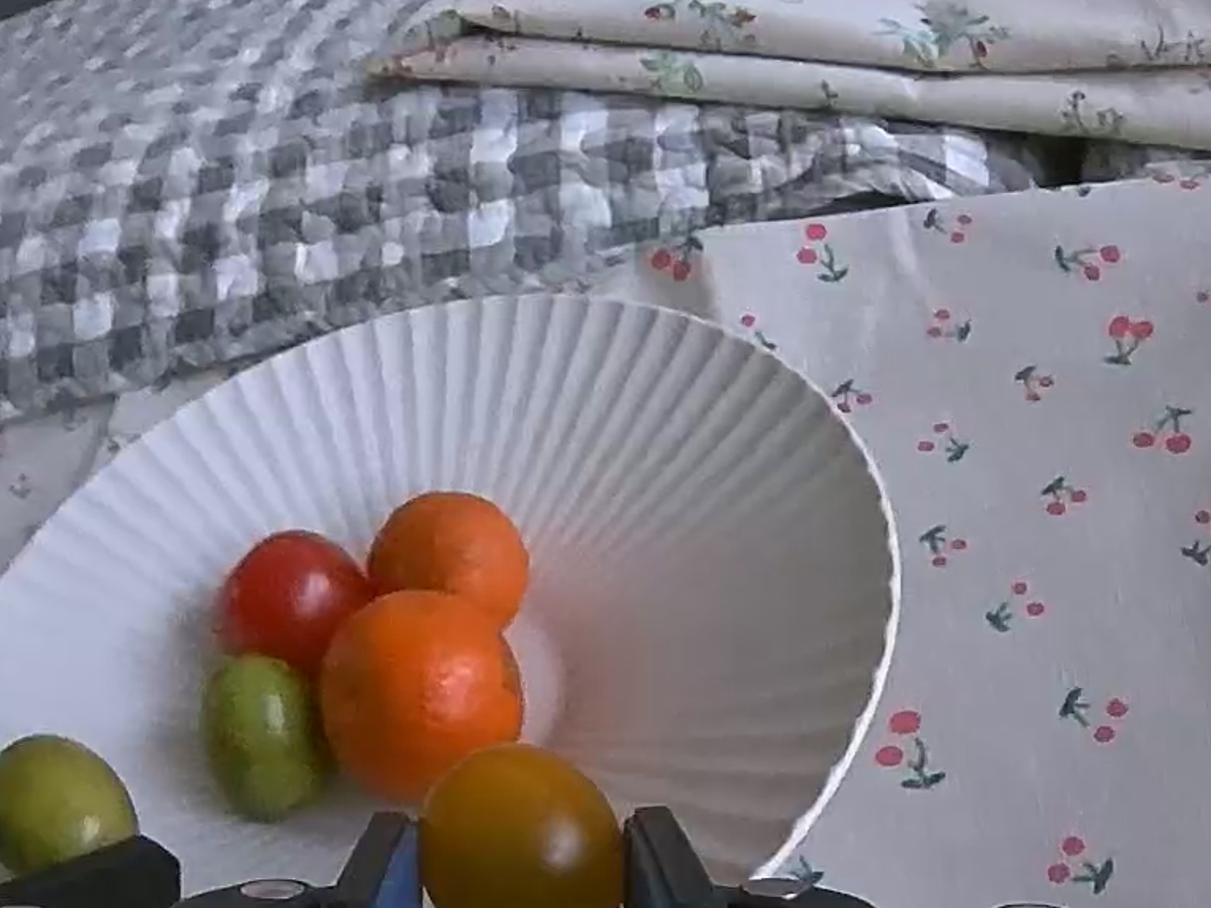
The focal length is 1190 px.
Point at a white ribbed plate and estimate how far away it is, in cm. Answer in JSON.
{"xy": [700, 643], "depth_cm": 23.1}
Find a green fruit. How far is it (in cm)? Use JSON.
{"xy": [261, 720], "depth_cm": 23.0}
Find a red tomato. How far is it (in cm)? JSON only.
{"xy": [296, 584], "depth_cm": 25.1}
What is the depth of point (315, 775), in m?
0.236
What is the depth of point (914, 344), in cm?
29.4
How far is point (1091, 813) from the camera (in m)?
0.193
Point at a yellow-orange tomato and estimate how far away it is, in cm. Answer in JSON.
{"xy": [516, 842], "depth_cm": 13.1}
